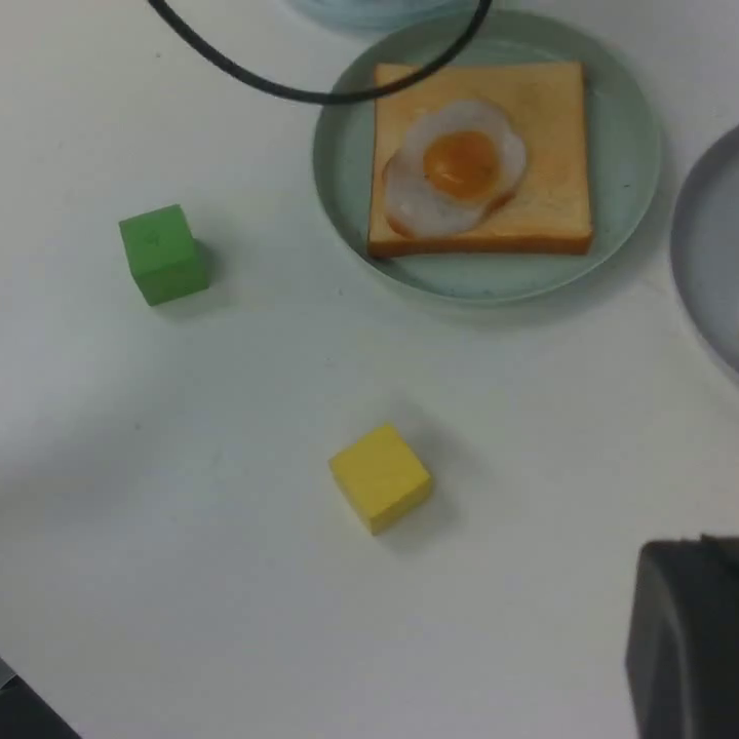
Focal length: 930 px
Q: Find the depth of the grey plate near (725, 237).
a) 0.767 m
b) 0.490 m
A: b
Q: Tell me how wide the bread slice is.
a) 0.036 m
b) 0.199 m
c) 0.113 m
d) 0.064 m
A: c
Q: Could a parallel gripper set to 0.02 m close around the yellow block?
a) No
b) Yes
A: a
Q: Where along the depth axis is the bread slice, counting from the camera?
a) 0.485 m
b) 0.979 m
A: a
